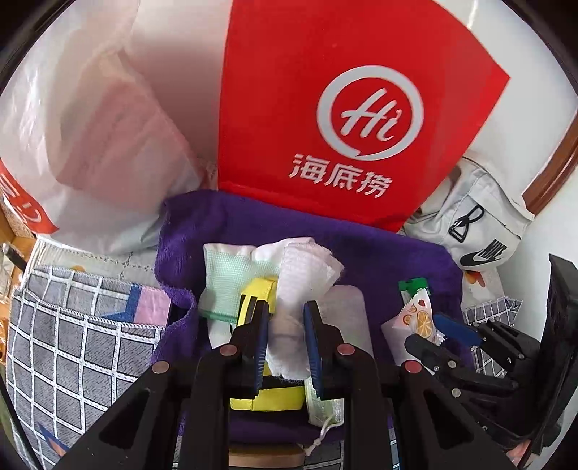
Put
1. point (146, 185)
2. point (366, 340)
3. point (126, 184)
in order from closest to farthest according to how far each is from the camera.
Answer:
point (126, 184) → point (146, 185) → point (366, 340)

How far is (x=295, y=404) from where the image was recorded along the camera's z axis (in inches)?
5.64

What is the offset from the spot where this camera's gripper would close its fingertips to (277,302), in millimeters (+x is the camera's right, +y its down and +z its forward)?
(-5, -5, -2)

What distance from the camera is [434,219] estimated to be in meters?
0.258

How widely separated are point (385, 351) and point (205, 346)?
0.179 metres

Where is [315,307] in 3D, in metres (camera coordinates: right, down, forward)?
(0.015, 0.029, 0.111)

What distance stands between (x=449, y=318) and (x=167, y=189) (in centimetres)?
28.4

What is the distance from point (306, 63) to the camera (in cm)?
10.5

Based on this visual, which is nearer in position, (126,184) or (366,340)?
(126,184)

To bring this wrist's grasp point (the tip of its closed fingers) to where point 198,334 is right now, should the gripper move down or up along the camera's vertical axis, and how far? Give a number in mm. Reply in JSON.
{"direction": "down", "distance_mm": 32}

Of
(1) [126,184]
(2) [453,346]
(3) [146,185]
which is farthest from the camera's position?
(2) [453,346]

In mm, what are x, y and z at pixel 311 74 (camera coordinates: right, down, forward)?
(17, -117, 112)

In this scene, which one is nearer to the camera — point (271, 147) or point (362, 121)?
point (362, 121)

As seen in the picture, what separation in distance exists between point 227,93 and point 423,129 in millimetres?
156

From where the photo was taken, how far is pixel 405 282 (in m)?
0.256

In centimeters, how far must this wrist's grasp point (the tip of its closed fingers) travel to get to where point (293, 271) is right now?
2.4

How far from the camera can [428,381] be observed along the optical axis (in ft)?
0.175

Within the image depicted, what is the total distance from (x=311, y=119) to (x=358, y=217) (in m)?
0.125

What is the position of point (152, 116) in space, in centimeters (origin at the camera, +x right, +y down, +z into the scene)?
(-9.9, -10.0, 12.1)

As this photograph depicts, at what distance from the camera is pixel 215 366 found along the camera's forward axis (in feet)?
0.215

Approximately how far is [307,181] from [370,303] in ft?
0.476

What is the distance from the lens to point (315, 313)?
105 mm

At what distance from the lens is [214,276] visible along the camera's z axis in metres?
0.181

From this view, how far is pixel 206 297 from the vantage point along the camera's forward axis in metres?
0.174

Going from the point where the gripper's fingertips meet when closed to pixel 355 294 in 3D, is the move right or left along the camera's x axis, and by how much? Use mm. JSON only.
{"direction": "right", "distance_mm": 63}

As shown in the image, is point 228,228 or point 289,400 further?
point 228,228

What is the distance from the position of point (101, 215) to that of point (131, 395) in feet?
0.451
